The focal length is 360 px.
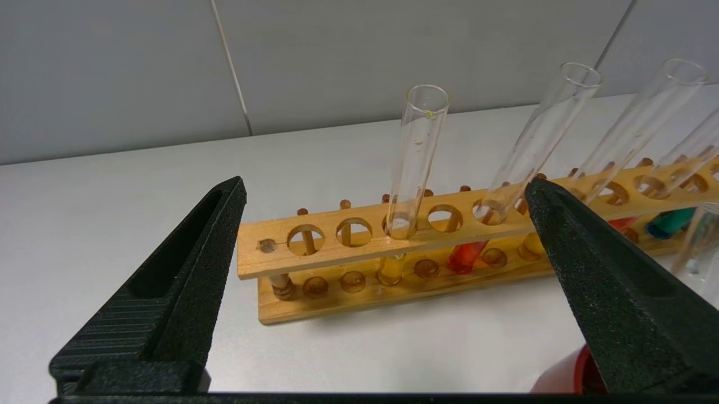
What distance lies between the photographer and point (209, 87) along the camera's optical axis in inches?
14.35

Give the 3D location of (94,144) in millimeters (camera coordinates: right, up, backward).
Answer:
(-284, 60, -390)

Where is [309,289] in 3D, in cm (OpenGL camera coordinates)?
(-3.6, -7.0, -28.0)

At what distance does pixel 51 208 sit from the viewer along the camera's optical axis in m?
0.351

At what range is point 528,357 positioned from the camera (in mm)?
260

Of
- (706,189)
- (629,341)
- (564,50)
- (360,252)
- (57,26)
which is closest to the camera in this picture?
(629,341)

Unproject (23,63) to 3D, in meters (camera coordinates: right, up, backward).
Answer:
(-0.292, 0.119, -0.315)

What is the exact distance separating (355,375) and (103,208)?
0.288 metres

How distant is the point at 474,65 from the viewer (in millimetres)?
394

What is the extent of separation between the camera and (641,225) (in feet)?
1.025

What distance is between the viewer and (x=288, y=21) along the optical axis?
0.327 meters

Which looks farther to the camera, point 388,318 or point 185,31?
point 185,31

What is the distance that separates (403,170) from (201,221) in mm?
102

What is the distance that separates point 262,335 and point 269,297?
0.029 metres

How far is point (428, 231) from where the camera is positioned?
0.741 feet

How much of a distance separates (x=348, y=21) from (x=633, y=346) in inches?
13.14

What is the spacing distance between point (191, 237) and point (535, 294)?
0.919ft

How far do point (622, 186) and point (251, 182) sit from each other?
31.5cm

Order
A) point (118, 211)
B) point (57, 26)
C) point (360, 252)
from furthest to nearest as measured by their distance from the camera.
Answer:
point (118, 211), point (57, 26), point (360, 252)

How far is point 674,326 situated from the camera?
67mm

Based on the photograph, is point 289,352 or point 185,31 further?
point 185,31

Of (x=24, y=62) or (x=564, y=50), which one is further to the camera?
(x=564, y=50)

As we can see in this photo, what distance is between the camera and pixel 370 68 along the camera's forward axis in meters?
0.377
